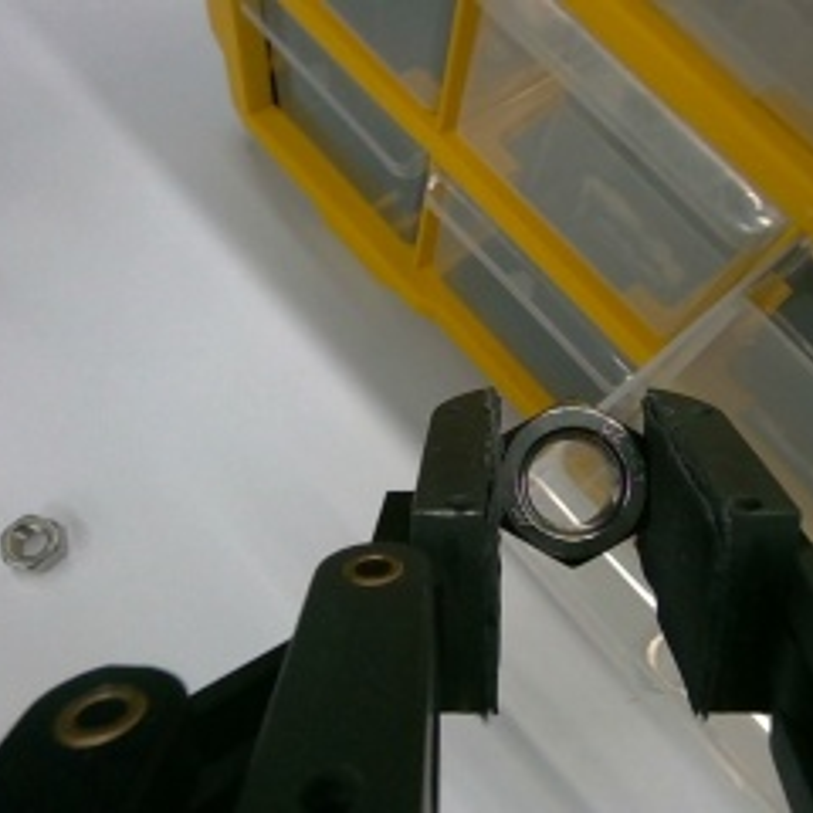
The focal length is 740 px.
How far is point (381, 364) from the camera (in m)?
0.37
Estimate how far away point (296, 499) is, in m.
0.33
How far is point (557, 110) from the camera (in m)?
0.23
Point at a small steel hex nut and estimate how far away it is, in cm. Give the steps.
Pixel: (32, 540)
Edge pixels: (1, 543), (66, 543)
Span in the image = 66 - 1 = 65 px
Real span ~ 2.5 cm
Depth = focal length * real span / span in the image = 740 * 2.5 / 65 = 28.5 cm
